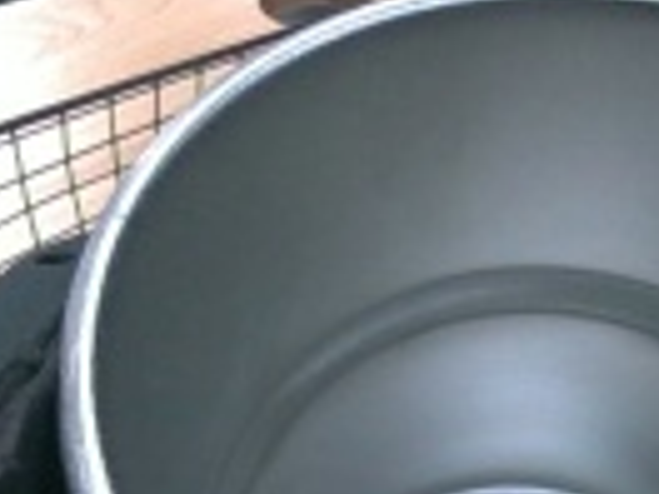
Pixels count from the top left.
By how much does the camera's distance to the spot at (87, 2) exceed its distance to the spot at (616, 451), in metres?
0.361 metres
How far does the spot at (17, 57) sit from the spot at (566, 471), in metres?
0.374 metres
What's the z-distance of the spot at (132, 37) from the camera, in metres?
0.470 metres
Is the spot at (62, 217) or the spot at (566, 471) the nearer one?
The spot at (566, 471)
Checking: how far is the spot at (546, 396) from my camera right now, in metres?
0.126 metres
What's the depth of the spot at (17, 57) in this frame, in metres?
0.458 metres
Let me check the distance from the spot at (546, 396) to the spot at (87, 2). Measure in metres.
0.400 metres
